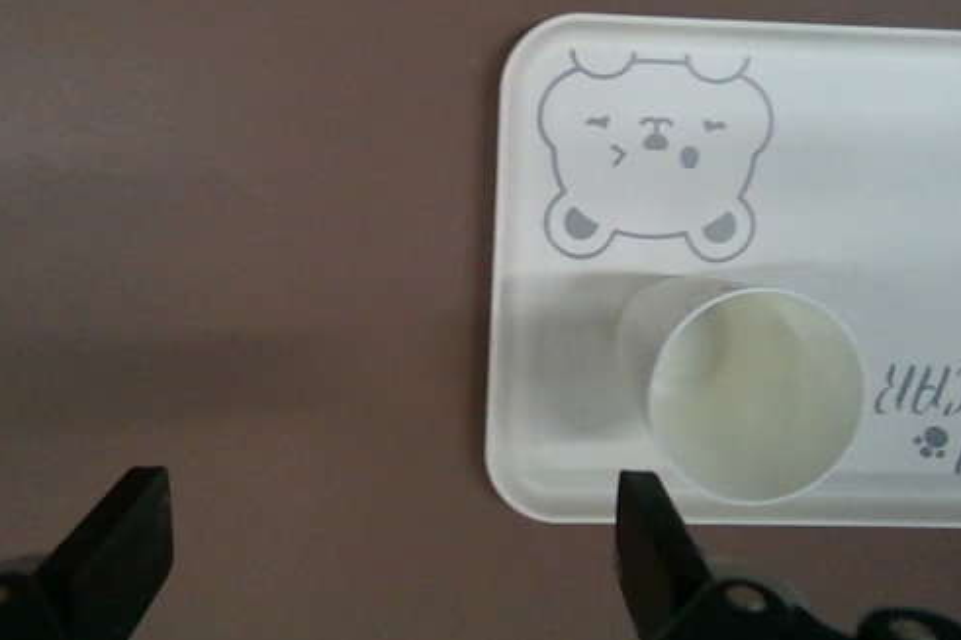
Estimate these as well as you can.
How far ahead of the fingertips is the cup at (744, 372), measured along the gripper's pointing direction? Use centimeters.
17.0 centimeters
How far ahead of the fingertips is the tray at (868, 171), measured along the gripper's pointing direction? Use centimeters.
17.8 centimeters
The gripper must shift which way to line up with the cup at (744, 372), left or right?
Right
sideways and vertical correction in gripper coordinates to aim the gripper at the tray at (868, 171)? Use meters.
Right 0.200 meters, up 0.070 meters
